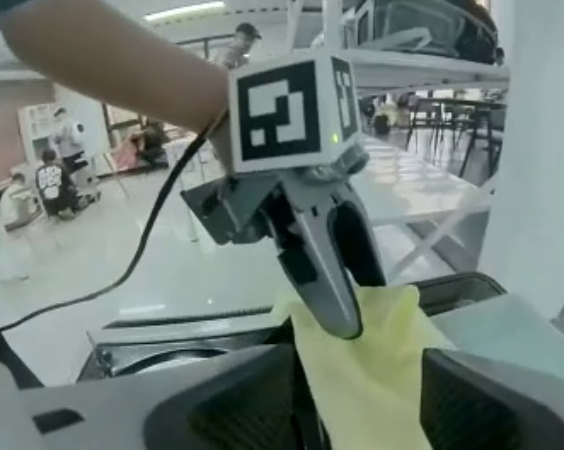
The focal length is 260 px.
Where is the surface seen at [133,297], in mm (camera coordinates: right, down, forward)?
(-980, 457, 1638)

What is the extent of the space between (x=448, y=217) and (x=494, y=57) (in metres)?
0.50

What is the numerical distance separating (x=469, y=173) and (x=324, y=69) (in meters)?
2.37

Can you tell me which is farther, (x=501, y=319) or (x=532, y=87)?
(x=532, y=87)

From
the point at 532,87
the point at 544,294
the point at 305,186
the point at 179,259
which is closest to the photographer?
the point at 305,186

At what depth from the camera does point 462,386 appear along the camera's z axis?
0.169ft

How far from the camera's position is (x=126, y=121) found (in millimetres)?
4683

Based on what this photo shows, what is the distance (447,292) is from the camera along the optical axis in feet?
1.05

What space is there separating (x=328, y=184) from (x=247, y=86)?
8.4cm

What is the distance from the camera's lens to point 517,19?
33.4cm

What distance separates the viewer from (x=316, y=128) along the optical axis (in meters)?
0.14

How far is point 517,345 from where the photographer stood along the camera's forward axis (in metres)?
0.21

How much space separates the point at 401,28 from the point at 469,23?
0.19 m

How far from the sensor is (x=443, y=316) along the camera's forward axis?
24.0 cm

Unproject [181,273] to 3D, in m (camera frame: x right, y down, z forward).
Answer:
(-0.697, 0.327, 1.796)

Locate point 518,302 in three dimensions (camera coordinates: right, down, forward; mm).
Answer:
(287, 101, 223)

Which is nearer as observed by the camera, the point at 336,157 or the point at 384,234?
the point at 336,157

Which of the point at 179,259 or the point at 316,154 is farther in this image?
the point at 179,259

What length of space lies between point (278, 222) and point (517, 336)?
319 mm

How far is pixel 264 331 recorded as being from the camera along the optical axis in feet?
0.73

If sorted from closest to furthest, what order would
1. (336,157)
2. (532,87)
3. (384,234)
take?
(336,157)
(532,87)
(384,234)

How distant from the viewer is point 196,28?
3.85m

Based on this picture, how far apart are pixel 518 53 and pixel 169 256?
89.75 inches
